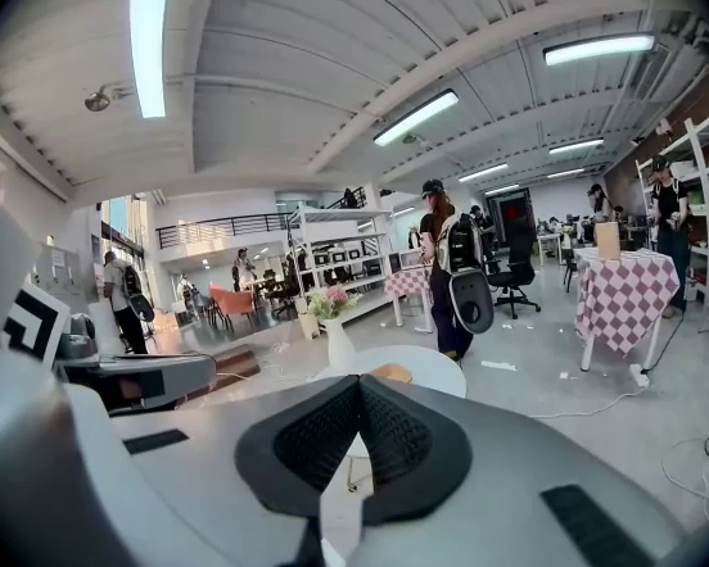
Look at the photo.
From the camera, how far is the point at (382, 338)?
I'd say 7.7 ft.

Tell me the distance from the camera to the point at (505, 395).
Depth: 3.1 ft.

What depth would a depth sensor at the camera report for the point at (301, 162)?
9.7 ft or so.

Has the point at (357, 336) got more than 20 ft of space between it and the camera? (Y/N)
N

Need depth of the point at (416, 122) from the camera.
The point at (416, 122) sits about 5.9 ft away.

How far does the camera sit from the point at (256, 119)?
5.6 ft or so.

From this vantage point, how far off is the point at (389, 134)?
6.6 ft, roughly.

